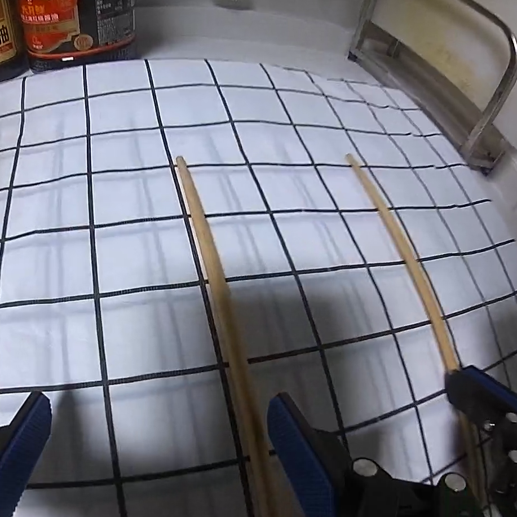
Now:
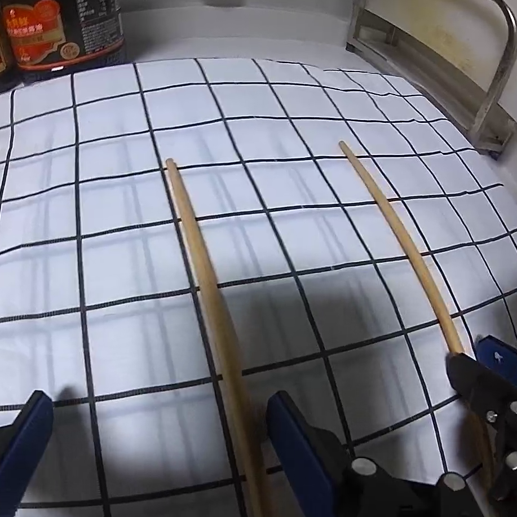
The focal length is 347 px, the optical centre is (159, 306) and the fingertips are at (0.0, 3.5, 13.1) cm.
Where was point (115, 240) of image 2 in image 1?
[127, 231]
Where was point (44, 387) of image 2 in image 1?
[57, 371]
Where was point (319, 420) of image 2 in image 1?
[316, 413]
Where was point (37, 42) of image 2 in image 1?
[51, 30]
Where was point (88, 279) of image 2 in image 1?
[101, 268]
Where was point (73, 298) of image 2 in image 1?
[87, 285]
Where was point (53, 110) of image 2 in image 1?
[64, 100]
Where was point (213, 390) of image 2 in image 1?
[220, 376]
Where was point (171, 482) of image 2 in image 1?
[181, 463]
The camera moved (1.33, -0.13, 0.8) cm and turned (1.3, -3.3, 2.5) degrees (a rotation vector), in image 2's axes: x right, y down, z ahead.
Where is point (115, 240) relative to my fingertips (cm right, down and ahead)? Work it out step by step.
Match in image 1: (127, 231)
Lens distortion: small
Corrected for the turn = (127, 231) rotated by (-1.3, 3.3, -2.5) degrees = (144, 240)
Shift in x = 144 - 115 = 29 px
Pixels from centre = 144 - 159 = -15 px
Depth = (focal length · move right - pixels from centre · move ahead) / shift = (347 · 1.33 - (-15) · 0.8) / 29 = (461.51 - (-12)) / 29 = 473.51 / 29 = 16.3 cm
Right of the camera = (x - centre x) · depth / focal length = (115 - 159) · 16.3 / 347 = -2.1 cm
Down from the camera = (y - centre y) · depth / focal length = (240 - 306) · 16.3 / 347 = -3.1 cm
From the fingertips = (right, down, depth) - fingertips = (-2.1, -3.1, 16.3) - (0.0, 3.5, 13.1) = (-2.1, -6.6, 3.2) cm
Would closing now pinch that exact spot? no
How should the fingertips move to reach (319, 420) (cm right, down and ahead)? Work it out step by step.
Match in image 1: (316, 413)
Lens distortion: large, but it has little effect on this depth
Corrected for the turn = (316, 413) rotated by (-1.3, 3.3, -2.5) degrees = (347, 417)
Shift in x = 347 - 319 = 28 px
Pixels from centre = 347 - 159 = 188 px
Depth = (focal length · move right - pixels from centre · move ahead) / shift = (347 · 1.33 - 188 · 0.8) / 28 = (461.51 - 150.4) / 28 = 311.11 / 28 = 11.1 cm
Right of the camera ≈ 5.8 cm
Down from the camera ≈ 4.1 cm
From the fingertips = (right, down, depth) - fingertips = (5.8, 4.1, 11.1) - (0.0, 3.5, 13.1) = (5.8, 0.6, -2.0) cm
Would closing now pinch that exact spot? no
